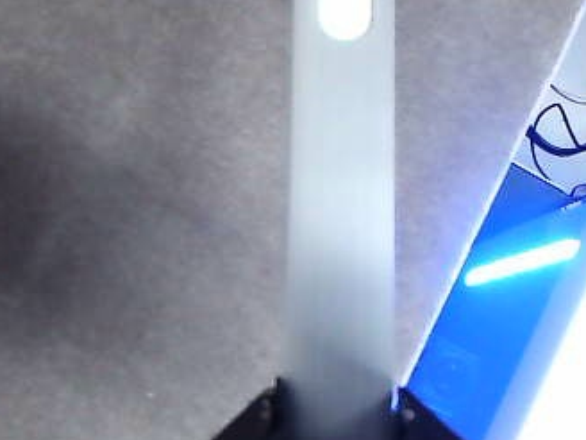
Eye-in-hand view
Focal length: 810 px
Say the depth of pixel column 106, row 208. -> 24.1 centimetres
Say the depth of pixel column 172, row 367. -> 24.0 centimetres
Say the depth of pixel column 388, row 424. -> 11.7 centimetres
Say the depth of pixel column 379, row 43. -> 12.0 centimetres
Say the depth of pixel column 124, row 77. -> 24.6 centimetres
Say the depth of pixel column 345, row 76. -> 11.9 centimetres
